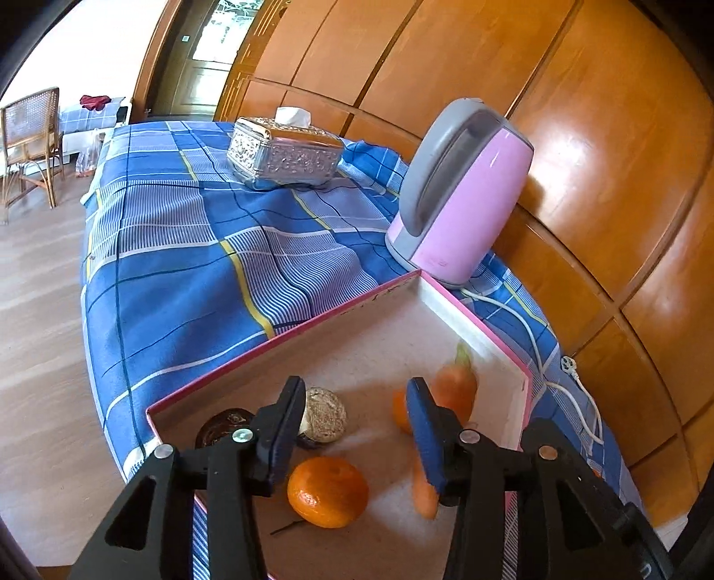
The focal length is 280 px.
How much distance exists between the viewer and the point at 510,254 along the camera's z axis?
0.46 metres

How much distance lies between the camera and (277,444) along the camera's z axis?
0.243ft

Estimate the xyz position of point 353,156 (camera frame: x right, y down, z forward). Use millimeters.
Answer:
(-3, -388, 612)

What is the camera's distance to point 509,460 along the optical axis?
65mm

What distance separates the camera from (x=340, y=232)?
1.187 feet

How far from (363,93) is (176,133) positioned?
48.4cm

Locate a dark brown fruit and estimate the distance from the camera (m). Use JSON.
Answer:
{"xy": [223, 426], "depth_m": 0.114}

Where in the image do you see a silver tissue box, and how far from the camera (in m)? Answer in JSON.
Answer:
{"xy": [281, 151], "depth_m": 0.344}

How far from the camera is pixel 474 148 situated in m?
0.25

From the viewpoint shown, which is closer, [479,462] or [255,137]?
[479,462]

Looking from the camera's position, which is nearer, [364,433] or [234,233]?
[364,433]

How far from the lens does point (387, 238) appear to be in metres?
0.39

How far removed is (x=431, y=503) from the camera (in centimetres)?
13.4

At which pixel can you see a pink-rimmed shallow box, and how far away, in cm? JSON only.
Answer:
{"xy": [393, 290], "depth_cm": 28.0}

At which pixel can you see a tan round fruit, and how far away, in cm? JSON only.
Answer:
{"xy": [326, 415], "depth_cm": 14.9}

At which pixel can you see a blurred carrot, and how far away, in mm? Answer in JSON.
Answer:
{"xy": [451, 393], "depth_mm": 156}

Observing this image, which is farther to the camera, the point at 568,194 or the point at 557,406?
the point at 568,194

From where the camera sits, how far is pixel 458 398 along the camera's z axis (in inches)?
6.05

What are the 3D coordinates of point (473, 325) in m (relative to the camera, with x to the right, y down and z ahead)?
(0.134, 0.016, 0.291)

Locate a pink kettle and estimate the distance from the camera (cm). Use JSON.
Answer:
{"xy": [455, 200], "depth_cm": 29.2}

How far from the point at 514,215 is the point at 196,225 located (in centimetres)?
52.1

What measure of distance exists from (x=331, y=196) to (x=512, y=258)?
0.36 m

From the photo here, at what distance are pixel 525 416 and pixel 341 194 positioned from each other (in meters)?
0.44
